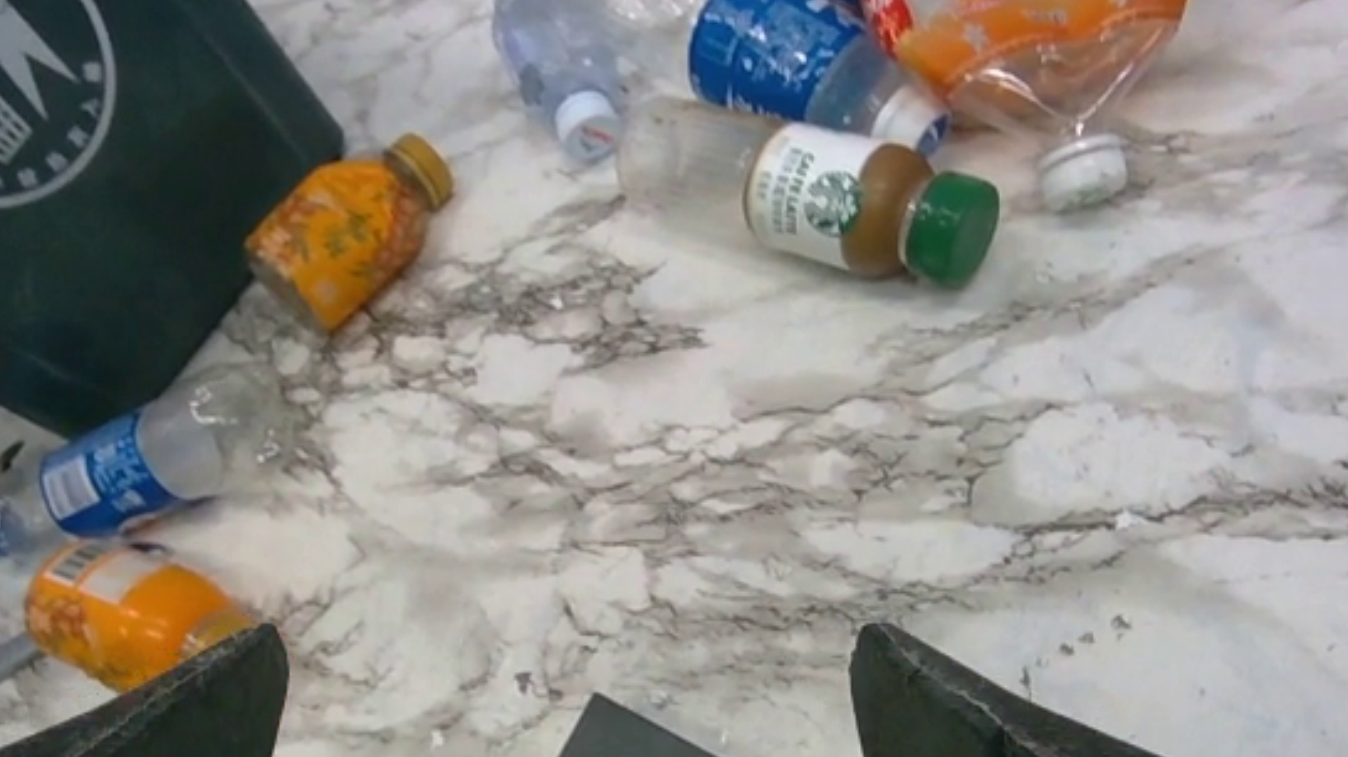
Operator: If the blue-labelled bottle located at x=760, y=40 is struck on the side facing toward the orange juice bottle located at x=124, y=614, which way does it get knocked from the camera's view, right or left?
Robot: right
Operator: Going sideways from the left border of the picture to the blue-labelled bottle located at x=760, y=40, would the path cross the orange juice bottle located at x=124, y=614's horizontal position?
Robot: yes
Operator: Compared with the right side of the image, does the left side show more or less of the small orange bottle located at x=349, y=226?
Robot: more
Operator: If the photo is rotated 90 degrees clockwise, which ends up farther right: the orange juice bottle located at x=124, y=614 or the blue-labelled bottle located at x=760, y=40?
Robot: the blue-labelled bottle
